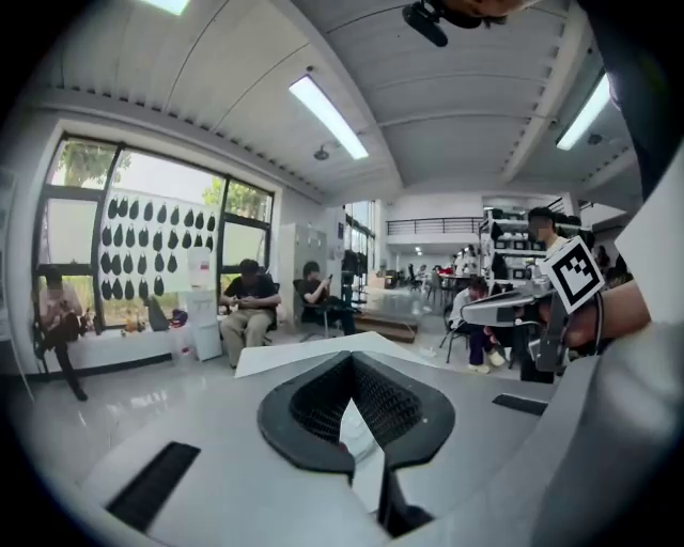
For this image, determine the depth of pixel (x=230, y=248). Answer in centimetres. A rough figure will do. I'd estimate 225cm.
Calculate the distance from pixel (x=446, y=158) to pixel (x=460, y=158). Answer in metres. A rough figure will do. It's about 0.23m.
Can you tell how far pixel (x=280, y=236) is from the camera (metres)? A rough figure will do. It's 2.71m away.
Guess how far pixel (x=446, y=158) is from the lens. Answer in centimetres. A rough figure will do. About 199cm from the camera.
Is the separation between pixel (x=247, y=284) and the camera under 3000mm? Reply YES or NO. YES
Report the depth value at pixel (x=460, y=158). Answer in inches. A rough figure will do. 75in or so.
